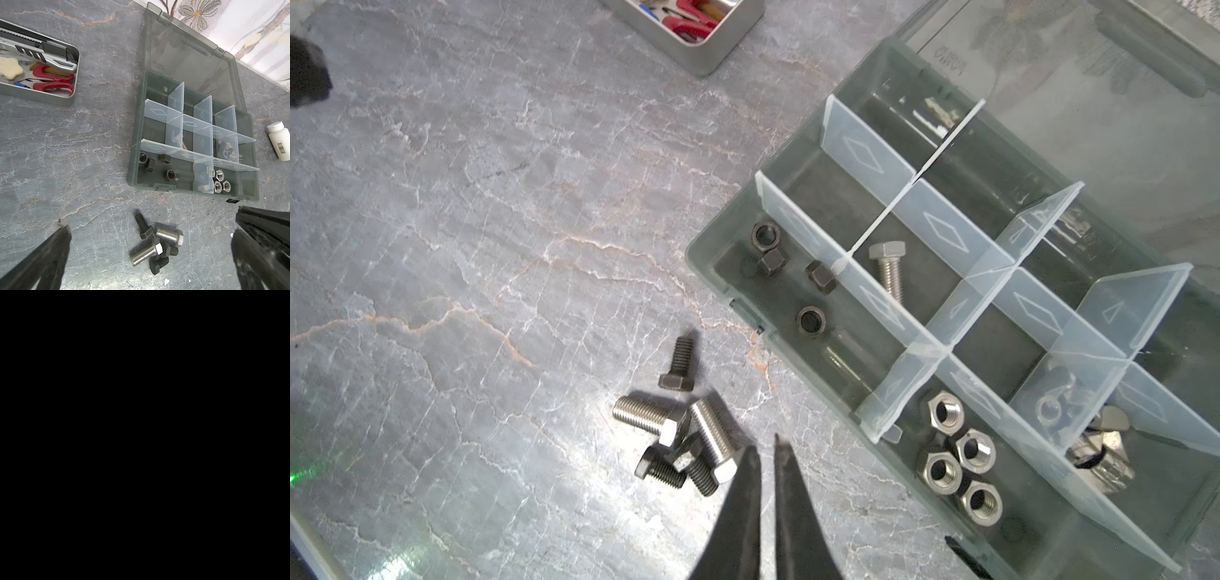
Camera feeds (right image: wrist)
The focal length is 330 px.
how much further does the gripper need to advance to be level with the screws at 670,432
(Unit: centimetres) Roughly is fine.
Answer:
Roughly 8 cm.
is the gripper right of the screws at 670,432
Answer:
Yep.
